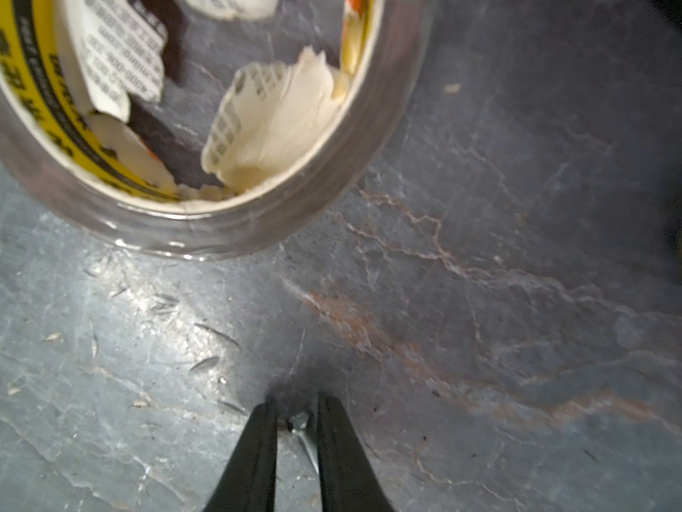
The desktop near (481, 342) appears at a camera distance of 4.0 inches.
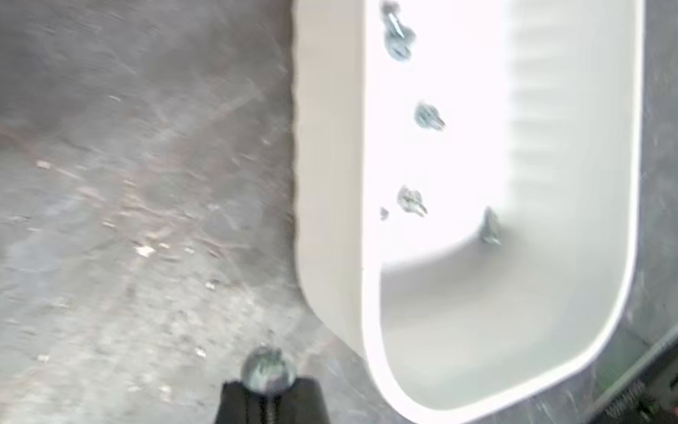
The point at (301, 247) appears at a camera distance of 8.6 inches.
